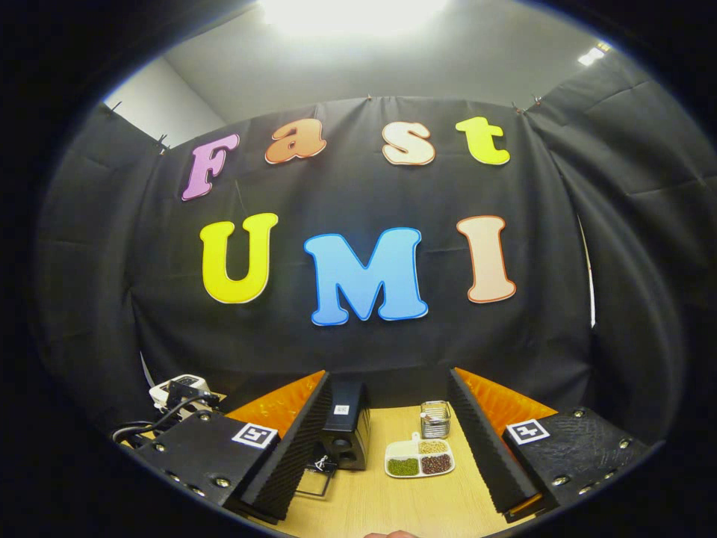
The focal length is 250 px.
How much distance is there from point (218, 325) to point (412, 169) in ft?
3.033

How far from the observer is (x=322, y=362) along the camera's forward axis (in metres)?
0.733

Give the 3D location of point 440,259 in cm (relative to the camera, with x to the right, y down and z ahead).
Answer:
(25.8, -3.4, 72.7)

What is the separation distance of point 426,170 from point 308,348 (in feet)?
2.578

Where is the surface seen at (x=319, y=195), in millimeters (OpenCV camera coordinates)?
(-133, -273, 751)

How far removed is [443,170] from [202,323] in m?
1.078

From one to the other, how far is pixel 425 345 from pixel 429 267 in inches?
11.47

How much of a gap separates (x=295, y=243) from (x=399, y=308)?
40.0cm

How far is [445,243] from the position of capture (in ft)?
2.398

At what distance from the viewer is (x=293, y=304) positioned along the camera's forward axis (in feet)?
2.435

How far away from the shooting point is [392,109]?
0.747m

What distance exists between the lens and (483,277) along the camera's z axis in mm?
703

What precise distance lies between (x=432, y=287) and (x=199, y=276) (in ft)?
2.703

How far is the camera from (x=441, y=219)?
737 millimetres

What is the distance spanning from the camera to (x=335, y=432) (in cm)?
35.4

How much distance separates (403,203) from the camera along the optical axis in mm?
747

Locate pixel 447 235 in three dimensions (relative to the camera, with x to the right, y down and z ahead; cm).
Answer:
(28.7, -12.4, 73.2)

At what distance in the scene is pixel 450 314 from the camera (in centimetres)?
72.2
